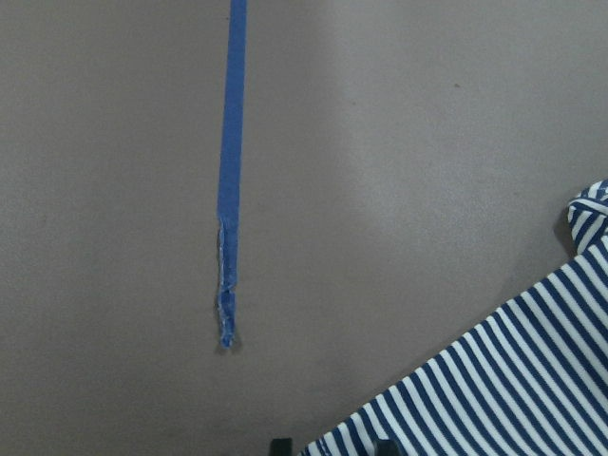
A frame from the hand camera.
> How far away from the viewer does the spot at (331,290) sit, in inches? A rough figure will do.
7
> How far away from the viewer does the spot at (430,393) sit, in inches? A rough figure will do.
6
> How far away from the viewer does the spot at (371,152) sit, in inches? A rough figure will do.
9
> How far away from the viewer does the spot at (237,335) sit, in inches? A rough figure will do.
7
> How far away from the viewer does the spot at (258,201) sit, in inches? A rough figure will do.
8
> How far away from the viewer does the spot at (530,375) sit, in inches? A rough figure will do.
7
